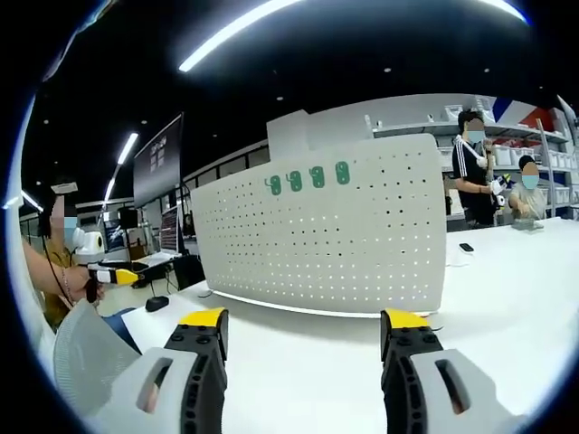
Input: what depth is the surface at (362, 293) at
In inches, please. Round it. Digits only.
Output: 15
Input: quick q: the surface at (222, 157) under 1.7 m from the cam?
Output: No
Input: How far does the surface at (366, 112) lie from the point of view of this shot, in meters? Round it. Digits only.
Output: 2.50
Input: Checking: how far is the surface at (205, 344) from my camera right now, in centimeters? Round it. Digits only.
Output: 6
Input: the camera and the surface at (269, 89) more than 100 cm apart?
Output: Yes
